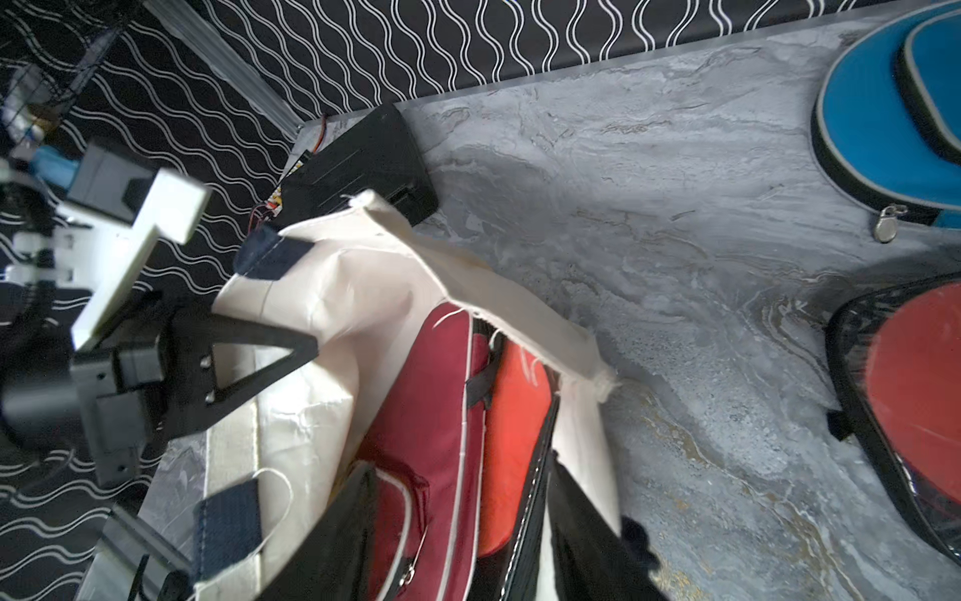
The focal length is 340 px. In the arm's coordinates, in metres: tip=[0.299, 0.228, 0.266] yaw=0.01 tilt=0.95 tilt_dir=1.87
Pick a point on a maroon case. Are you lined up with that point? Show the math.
Maroon case: pixel (432, 417)
Going straight down, the gripper lands at: (574, 471)
Offset right in the image ≈ -0.105 m
Offset up in the image ≈ 0.039 m
Image right, in the arm's axes = (cos(yaw), sin(yaw)) = (cos(0.01), sin(0.01)) = (1.000, 0.010)
Image up, in the arm's axes = (-sin(yaw), cos(yaw)) = (-0.010, 1.000)
Move = offset right * image right + offset up * image up = -0.105 * (1.000, 0.010) + 0.039 * (-0.010, 1.000) = (-0.105, 0.038) m
Goal = tip + move = (0.299, 0.228) + (-0.105, 0.038) = (0.194, 0.266) m
Distance to move = sqrt((-0.105)^2 + 0.038^2) = 0.112 m
Lined up (within 0.02 m)? 0.112 >= 0.02, so no
